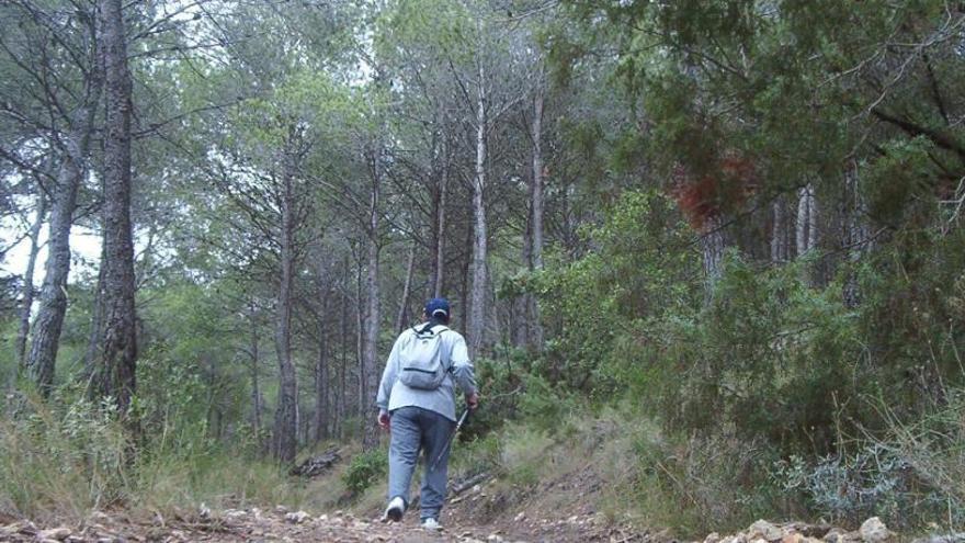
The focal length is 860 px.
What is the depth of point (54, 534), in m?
3.836
